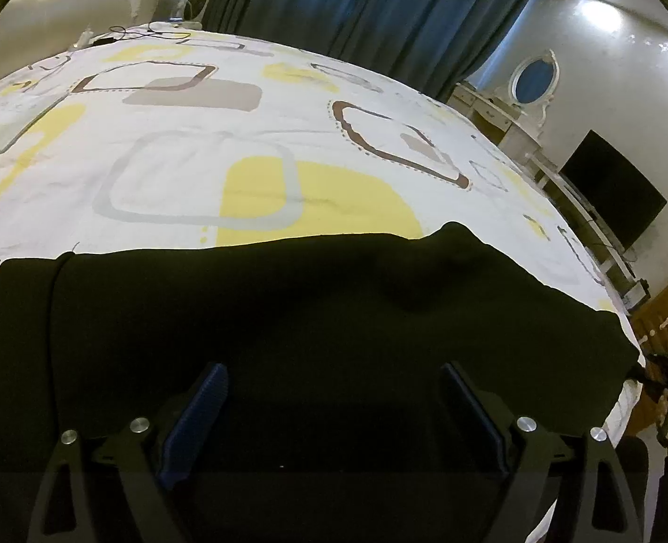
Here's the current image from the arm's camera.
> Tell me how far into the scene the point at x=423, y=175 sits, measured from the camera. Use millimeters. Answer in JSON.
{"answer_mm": 387}
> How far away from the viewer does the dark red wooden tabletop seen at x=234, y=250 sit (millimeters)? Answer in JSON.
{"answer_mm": null}
